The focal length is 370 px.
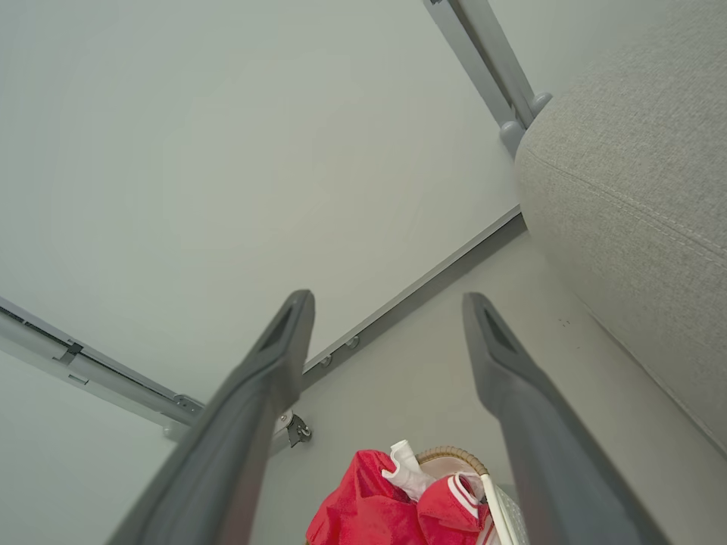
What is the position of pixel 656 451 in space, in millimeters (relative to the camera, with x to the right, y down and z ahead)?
(348, 212, 398)

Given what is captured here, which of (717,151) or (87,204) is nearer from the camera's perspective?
(717,151)

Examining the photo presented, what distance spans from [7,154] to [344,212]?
577mm

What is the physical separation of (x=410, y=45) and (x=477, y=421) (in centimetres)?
62.1

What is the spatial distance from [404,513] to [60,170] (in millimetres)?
768

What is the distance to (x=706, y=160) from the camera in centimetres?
21.6

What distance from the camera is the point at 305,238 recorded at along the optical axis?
2.492 ft

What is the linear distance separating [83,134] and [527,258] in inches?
32.93

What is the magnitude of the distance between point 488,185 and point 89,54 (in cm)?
69.2

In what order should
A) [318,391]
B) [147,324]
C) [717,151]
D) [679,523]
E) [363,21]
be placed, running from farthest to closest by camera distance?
[318,391] > [147,324] > [363,21] > [679,523] > [717,151]

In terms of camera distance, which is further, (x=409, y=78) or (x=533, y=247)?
(x=533, y=247)

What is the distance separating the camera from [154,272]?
0.769 meters

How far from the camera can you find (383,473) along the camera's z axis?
1.436ft

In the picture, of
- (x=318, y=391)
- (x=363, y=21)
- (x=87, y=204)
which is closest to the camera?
(x=363, y=21)

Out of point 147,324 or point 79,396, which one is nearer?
point 79,396

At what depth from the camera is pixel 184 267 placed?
0.770m

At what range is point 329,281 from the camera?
0.813 metres

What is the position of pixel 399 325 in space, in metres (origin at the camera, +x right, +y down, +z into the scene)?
(0.091, 0.131, 0.909)

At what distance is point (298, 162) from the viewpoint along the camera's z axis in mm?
684

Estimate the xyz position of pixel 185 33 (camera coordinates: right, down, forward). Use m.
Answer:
(-0.264, -0.356, 0.572)

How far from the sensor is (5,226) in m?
0.684

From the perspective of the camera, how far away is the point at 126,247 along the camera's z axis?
73.6cm

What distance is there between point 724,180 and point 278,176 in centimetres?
62.4
